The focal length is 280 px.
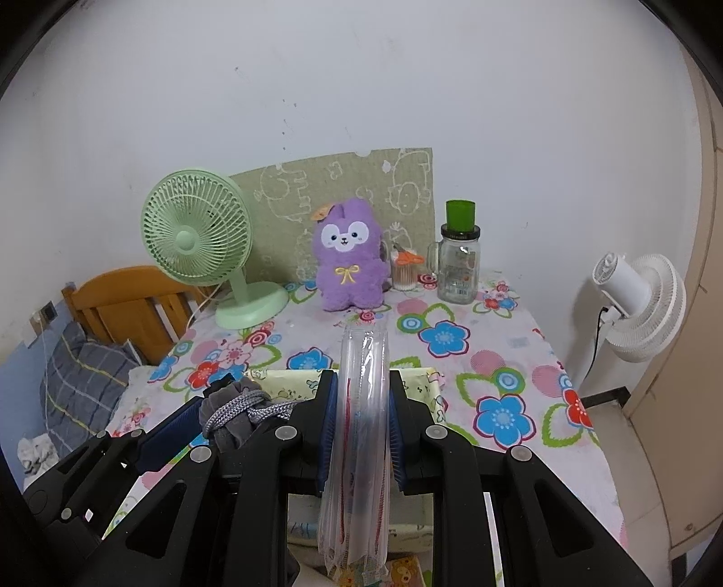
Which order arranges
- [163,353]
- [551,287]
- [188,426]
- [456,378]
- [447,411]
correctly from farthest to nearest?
[163,353] > [551,287] > [456,378] > [447,411] > [188,426]

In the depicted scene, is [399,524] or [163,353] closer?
[399,524]

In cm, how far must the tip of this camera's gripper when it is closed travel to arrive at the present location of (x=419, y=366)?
27.1

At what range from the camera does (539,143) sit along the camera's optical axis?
0.43m

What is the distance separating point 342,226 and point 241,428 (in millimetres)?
456

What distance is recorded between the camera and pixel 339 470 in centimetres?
9.2

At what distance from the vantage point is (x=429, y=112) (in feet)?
1.44

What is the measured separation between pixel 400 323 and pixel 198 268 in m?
0.36

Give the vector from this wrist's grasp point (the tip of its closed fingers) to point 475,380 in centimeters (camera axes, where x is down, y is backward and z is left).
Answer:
(5.9, -21.5, -15.5)

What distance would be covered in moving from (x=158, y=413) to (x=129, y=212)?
0.61m

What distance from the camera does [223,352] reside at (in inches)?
18.10

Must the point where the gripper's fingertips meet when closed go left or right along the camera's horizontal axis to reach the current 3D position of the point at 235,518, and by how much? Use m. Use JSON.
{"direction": "left", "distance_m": 0.028}

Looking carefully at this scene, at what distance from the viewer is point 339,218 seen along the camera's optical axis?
20.67 inches

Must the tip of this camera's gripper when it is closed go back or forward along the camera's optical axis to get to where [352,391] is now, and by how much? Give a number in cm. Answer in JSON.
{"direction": "back", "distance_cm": 2.6}

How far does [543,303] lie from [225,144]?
0.89m

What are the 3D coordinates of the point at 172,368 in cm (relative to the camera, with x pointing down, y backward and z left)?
(11.2, -43.2, 35.2)

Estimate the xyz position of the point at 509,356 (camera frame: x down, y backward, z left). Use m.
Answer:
(0.071, -0.368, -0.223)

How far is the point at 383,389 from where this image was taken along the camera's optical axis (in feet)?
0.33

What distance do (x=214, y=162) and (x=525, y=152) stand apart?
27.34 inches

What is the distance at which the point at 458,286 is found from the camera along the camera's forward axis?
1.568 ft

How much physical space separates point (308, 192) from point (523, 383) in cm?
53.3

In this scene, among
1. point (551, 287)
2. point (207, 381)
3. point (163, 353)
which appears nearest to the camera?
point (207, 381)

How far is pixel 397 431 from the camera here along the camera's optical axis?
3.20 inches

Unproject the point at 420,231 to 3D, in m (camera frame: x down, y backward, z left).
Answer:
(-0.169, -0.580, -0.133)

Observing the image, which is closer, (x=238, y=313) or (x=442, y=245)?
(x=442, y=245)

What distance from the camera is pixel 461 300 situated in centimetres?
49.1

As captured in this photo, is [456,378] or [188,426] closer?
[188,426]
